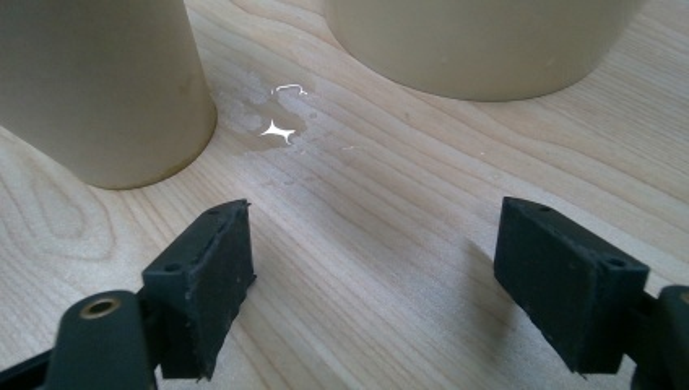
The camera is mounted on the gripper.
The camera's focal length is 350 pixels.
Looking through the camera, pixel (413, 184) is about 4.7in away.
The z-distance from the camera to pixel (437, 330) is 3.8in.
Relative to the camera, pixel (410, 286) sits at a depth of 4.0in.
The z-distance from the camera to pixel (345, 78) is 5.7in.
